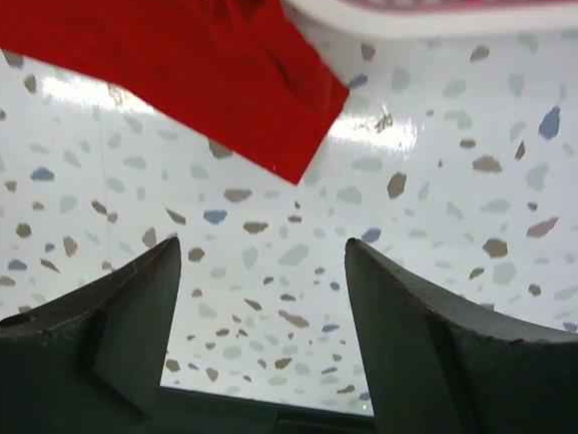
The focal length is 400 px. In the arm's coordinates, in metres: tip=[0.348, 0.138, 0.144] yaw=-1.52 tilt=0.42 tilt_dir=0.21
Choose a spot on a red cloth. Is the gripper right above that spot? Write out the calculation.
Red cloth: at (160, 25)
Going straight down, the gripper lands at: (277, 139)
Error right in the image: about -0.070 m
Error up in the image: about 0.072 m
Image right, in the arm's axes = (cos(yaw), sin(yaw)) = (cos(-1.52), sin(-1.52)) = (0.051, -0.999)
Image up, in the arm's axes = (-sin(yaw), cos(yaw)) = (0.999, 0.051)
Move = error right * image right + error up * image up = -0.070 * (0.051, -0.999) + 0.072 * (0.999, 0.051) = (0.068, 0.074) m
New position = tip + move = (0.348, 0.138) + (0.068, 0.074) = (0.416, 0.212) m
Length of the move = sqrt(0.068^2 + 0.074^2) = 0.100 m
Lined up (within 0.02 m)? 0.100 >= 0.02, so no
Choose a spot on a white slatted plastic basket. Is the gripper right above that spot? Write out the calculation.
White slatted plastic basket: at (363, 2)
Going straight down, the gripper lands at: (277, 139)
Error right in the image: about 0.036 m
Error up in the image: about 0.084 m
Image right, in the arm's axes = (cos(yaw), sin(yaw)) = (cos(-1.52), sin(-1.52)) = (0.051, -0.999)
Image up, in the arm's axes = (-sin(yaw), cos(yaw)) = (0.999, 0.051)
Move = error right * image right + error up * image up = 0.036 * (0.051, -0.999) + 0.084 * (0.999, 0.051) = (0.086, -0.032) m
New position = tip + move = (0.348, 0.138) + (0.086, -0.032) = (0.434, 0.106) m
Length of the move = sqrt(0.086^2 + (-0.032)^2) = 0.092 m
Lined up (within 0.02 m)? 0.092 >= 0.02, so no
